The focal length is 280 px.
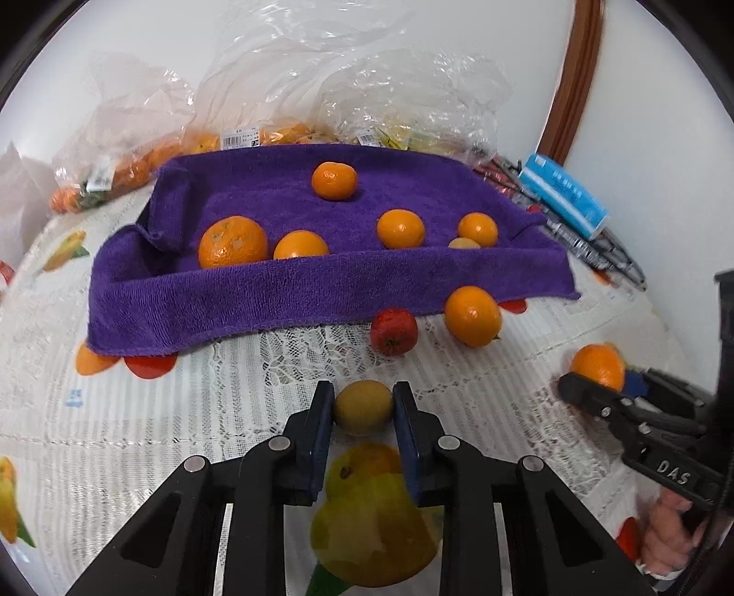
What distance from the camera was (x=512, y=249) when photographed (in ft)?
0.572

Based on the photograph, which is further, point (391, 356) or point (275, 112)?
point (275, 112)

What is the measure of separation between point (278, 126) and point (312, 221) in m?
0.188

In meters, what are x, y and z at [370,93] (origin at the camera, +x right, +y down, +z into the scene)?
(0.009, -0.259, 0.248)

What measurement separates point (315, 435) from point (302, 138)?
1.143 feet

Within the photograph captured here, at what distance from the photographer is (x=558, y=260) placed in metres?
0.191

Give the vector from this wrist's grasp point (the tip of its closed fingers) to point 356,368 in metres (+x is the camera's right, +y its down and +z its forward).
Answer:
(-0.003, -0.010, 0.010)

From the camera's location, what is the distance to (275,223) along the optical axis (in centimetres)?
20.3

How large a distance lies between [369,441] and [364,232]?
0.154 m

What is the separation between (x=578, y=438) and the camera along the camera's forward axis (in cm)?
12.3

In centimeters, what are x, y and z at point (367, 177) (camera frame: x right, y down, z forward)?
(0.6, -15.8, 28.7)

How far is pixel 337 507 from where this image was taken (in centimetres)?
9.5

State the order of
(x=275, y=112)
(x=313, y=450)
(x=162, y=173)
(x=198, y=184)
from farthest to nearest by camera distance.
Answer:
1. (x=275, y=112)
2. (x=198, y=184)
3. (x=162, y=173)
4. (x=313, y=450)

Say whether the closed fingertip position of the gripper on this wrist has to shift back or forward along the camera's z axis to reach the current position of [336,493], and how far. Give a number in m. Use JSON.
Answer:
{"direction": "back", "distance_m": 0.031}

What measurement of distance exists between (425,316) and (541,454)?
109mm

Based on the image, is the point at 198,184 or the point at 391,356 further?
the point at 198,184

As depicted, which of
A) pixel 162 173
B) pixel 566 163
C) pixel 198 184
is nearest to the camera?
pixel 162 173

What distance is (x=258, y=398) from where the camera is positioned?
4.75 inches

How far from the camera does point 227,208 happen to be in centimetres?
21.0

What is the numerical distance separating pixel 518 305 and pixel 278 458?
0.649 ft

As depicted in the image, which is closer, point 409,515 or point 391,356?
point 409,515

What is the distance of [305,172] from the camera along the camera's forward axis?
266 millimetres

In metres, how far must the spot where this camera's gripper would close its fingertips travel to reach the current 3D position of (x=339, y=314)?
0.041

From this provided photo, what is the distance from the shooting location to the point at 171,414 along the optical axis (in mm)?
105

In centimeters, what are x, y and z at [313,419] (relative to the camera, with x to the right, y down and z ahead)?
(-1.7, 3.5, 9.2)

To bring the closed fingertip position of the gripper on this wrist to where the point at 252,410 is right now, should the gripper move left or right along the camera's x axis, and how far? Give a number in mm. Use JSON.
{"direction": "left", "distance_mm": 50}

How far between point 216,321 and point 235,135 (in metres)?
0.287
